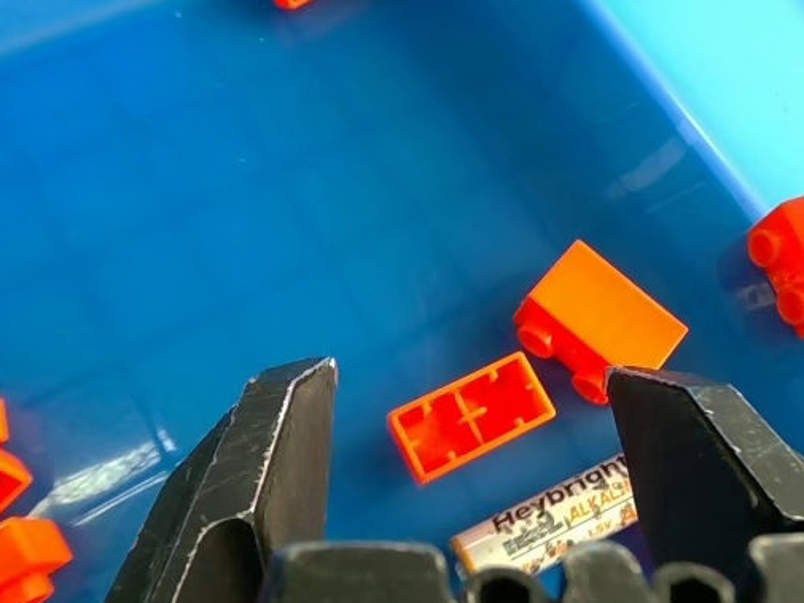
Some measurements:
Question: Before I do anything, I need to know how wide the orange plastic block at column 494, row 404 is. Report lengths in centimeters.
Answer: 1.9 cm

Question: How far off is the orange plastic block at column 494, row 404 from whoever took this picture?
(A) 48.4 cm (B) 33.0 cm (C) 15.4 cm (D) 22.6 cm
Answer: (C) 15.4 cm

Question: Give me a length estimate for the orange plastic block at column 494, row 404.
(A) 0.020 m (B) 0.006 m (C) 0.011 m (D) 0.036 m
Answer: (D) 0.036 m

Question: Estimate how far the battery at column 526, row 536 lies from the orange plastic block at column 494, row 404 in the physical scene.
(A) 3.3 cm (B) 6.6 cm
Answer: (A) 3.3 cm

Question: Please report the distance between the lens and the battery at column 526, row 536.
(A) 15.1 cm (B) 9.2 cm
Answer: (A) 15.1 cm

